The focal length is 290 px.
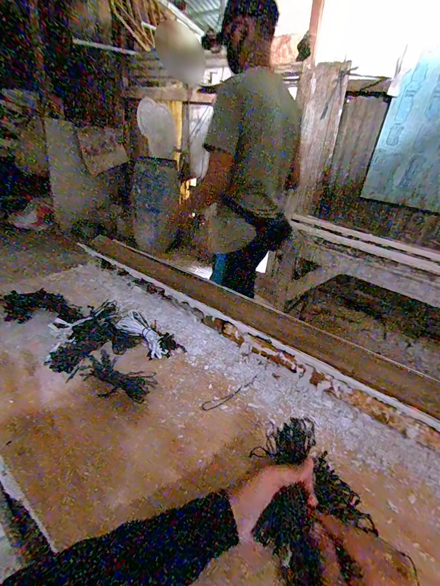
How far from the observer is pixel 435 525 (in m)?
0.394

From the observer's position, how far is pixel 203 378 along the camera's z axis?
0.579m

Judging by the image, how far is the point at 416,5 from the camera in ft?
5.368

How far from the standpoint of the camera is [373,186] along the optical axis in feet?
6.859

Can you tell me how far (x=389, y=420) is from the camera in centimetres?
51.3

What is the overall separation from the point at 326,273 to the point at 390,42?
1.532 m

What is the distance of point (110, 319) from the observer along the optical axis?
2.089ft

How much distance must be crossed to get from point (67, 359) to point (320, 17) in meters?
2.589

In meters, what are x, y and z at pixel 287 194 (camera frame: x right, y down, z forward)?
(0.302, -0.439, 1.293)

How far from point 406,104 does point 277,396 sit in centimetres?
213.3

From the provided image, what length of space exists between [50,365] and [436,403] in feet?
2.569

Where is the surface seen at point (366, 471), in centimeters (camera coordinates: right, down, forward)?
(22.7, 27.6, 45.0)

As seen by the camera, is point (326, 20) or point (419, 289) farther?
point (326, 20)

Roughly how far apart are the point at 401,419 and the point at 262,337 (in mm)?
288

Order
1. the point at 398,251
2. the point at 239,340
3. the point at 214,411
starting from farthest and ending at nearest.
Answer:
the point at 398,251 → the point at 239,340 → the point at 214,411

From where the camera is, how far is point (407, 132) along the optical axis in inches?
73.29

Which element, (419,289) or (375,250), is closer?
(419,289)

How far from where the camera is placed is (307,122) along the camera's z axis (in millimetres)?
2059

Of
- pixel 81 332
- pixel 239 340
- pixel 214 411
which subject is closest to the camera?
pixel 214 411

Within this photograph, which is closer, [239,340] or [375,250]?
[239,340]

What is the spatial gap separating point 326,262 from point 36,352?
1.272 metres

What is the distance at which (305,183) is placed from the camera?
212.5cm

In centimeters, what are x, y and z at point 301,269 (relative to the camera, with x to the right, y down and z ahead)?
(41.9, -12.3, 150.5)
